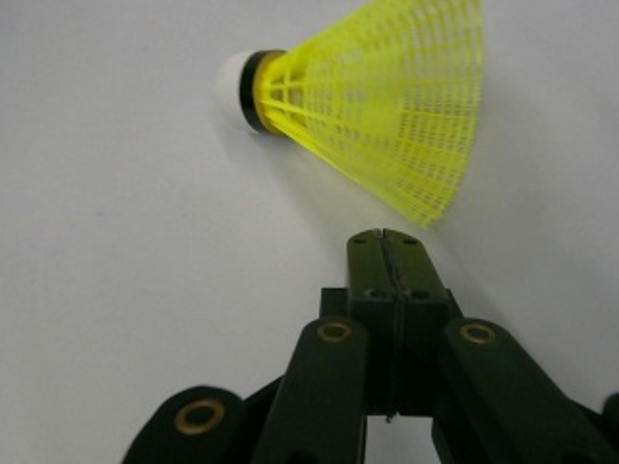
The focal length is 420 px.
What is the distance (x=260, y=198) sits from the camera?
0.145 m

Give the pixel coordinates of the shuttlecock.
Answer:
(383, 107)

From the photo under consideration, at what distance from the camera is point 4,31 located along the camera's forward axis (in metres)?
0.199

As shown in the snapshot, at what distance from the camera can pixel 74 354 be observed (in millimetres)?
138

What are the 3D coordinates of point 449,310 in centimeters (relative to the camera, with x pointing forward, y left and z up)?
(7.7, -2.6, -1.5)

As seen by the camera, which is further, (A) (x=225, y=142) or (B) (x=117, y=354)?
(A) (x=225, y=142)

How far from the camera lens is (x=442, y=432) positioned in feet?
0.228

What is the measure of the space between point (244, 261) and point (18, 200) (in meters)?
0.094

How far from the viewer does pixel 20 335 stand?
5.67 inches

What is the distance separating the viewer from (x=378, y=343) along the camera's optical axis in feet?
0.247

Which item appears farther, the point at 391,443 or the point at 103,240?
the point at 103,240

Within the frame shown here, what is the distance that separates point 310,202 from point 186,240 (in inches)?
1.72

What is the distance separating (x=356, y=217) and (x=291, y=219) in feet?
0.071

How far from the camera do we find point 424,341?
7.4 cm

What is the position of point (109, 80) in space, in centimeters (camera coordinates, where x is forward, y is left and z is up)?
(17.7, 8.2, 6.2)

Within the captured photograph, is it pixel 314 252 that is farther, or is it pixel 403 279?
pixel 314 252

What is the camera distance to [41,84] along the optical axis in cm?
18.3

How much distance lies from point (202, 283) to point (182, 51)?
10.0cm
